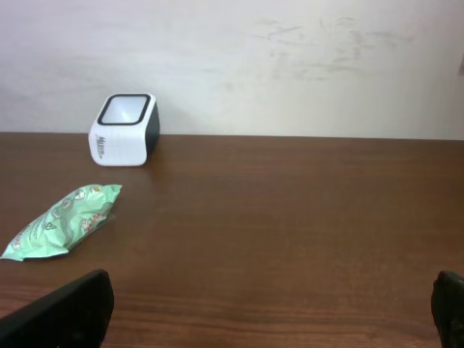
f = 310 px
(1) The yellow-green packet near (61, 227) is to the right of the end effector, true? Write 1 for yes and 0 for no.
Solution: 0
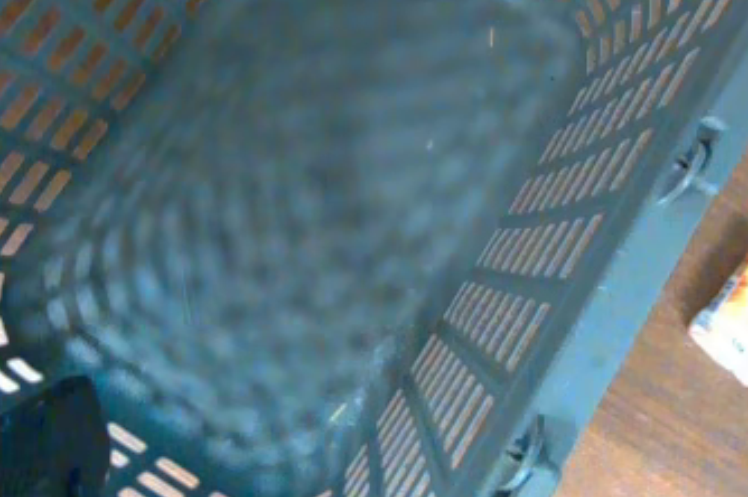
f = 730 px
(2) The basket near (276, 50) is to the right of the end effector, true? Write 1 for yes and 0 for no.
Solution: 0
